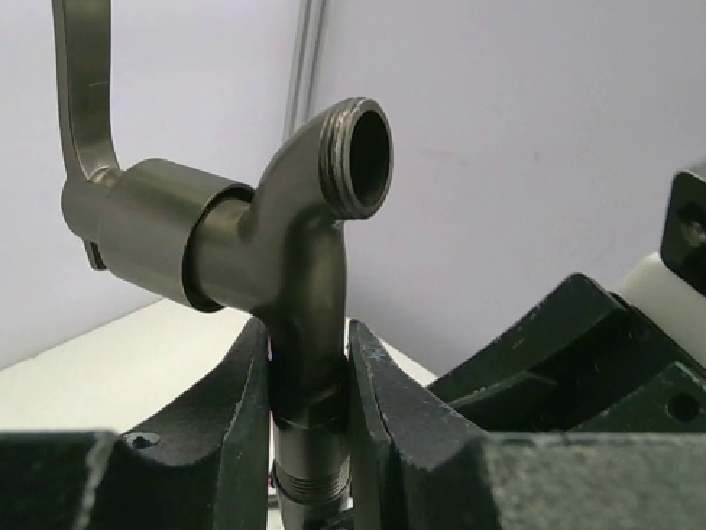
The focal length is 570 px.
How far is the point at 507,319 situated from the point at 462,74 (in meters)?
0.328

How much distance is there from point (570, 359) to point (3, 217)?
0.611 m

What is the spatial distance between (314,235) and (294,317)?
19 mm

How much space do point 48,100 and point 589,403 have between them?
0.593 metres

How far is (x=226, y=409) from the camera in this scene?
89 mm

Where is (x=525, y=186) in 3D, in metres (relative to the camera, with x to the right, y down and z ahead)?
(0.212, -0.097, 0.710)

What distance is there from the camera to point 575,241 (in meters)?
0.696

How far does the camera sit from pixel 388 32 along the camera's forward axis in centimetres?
75.4

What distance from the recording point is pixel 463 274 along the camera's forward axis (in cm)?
80.7

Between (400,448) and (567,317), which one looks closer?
(400,448)

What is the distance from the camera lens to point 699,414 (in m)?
0.156

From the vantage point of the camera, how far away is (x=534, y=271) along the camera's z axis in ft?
2.430

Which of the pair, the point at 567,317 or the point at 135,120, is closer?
the point at 567,317

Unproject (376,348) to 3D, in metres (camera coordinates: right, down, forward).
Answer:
(0.005, 0.018, 0.121)

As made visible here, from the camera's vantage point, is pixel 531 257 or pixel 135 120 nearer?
pixel 135 120

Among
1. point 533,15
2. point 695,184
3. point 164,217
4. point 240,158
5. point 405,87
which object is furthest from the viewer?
point 240,158

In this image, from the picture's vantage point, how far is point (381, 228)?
2.859ft

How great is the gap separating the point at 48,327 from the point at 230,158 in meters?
0.340

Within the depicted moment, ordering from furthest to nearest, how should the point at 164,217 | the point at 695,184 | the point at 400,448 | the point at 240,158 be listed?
the point at 240,158, the point at 695,184, the point at 164,217, the point at 400,448

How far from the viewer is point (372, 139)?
0.327ft

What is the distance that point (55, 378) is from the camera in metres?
0.682

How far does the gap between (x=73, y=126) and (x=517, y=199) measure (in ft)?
2.162

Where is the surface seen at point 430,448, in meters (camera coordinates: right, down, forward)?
(0.010, 0.023, 0.072)
